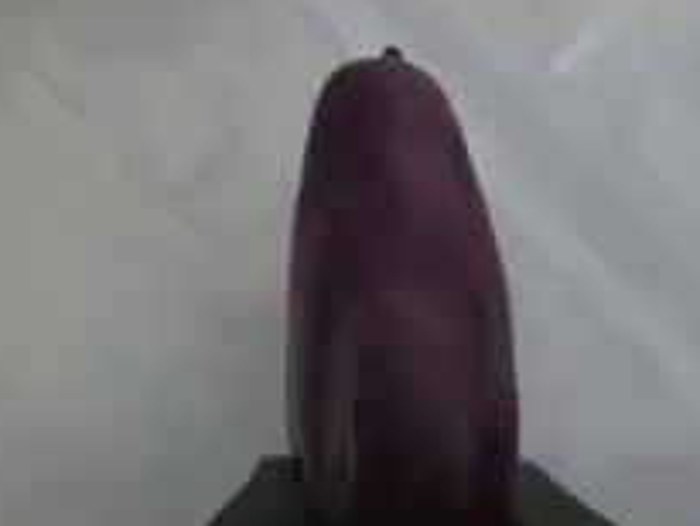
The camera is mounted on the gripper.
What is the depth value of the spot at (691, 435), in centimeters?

12.9 centimeters

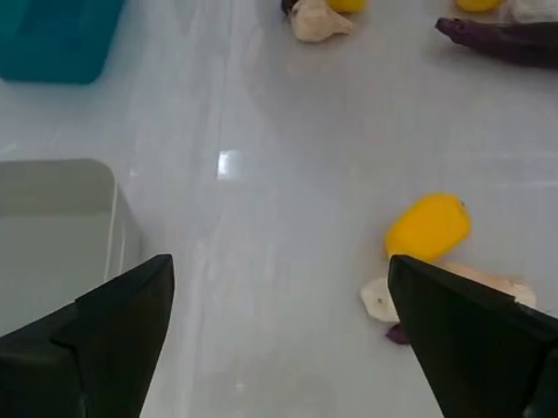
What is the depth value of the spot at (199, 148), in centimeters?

34.1 centimeters

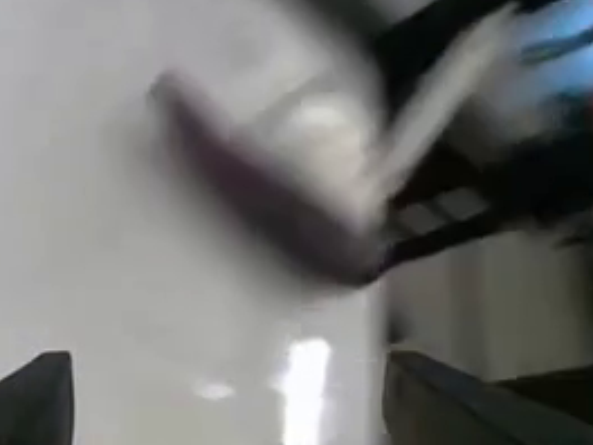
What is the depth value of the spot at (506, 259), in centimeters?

288.7 centimeters

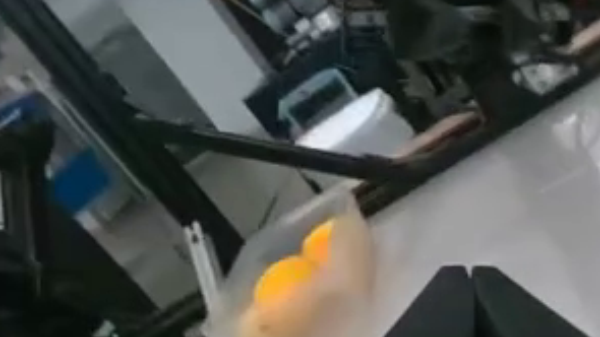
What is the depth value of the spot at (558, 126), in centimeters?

61.3 centimeters

